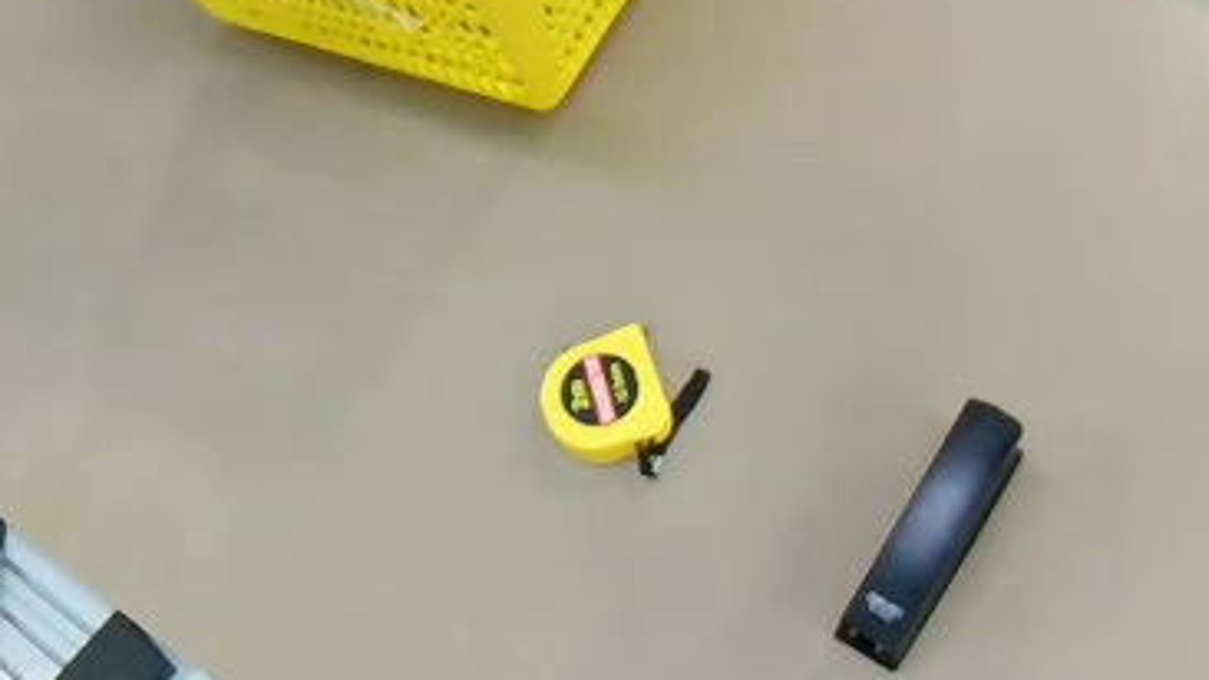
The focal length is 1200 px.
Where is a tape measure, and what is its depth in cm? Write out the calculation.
Location: (606, 410)
Edge pixels: (581, 458), (647, 340)
Size in the image = sqrt((647 - 581)^2 + (458 - 340)^2) = 135 px
True size: about 6.4 cm
Depth = focal length * true size / size in the image = 1200 * 6.4 / 135 = 56.9 cm
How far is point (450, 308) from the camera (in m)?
0.674
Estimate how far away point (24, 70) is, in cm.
95.5
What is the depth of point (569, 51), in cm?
64.2
